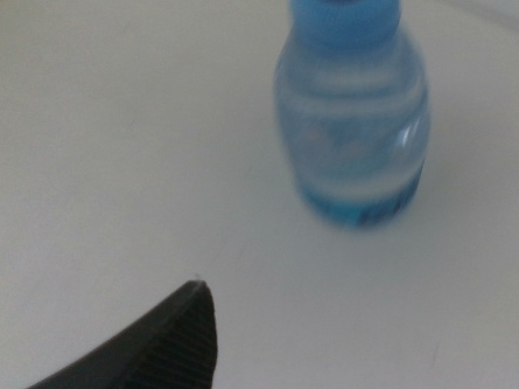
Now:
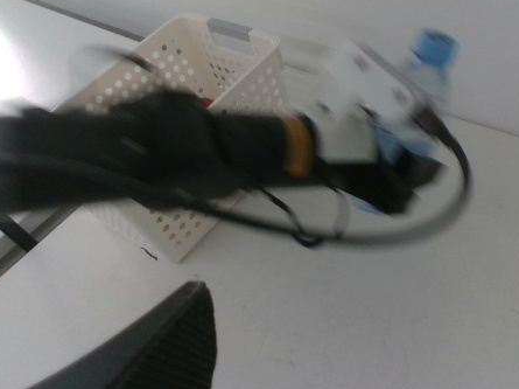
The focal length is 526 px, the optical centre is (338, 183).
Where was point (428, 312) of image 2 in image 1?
[244, 344]
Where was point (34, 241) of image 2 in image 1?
out of view
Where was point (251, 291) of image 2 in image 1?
out of view
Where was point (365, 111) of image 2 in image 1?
moved
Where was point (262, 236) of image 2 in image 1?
out of view
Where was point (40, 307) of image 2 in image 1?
out of view
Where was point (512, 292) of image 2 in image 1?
[399, 296]
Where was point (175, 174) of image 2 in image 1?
moved
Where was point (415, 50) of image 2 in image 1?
moved
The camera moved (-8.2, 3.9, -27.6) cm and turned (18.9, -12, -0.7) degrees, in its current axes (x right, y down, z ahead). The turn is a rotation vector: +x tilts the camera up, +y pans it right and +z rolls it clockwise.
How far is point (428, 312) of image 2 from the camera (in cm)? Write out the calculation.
In image 1: (244, 344)
Lens distortion: small
Corrected for the turn = (244, 344) rotated by (-18.9, 12, 0.7) degrees = (346, 558)
Parallax in y = 558 − 312 = 246 px
Pixels from centre = 558 − 183 = 375 px
Depth = (focal length × move down − pixels from centre × move ahead) ÷ parallax = (526 × 3.9 − 375 × (-27.6)) ÷ 246 = (2051.4 − (-10350)) ÷ 246 = 12401.4 ÷ 246 = 50.4 cm
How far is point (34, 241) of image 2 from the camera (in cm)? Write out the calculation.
In image 1: out of view, so can't triangulate
Estimated depth ≈ 66.2 cm
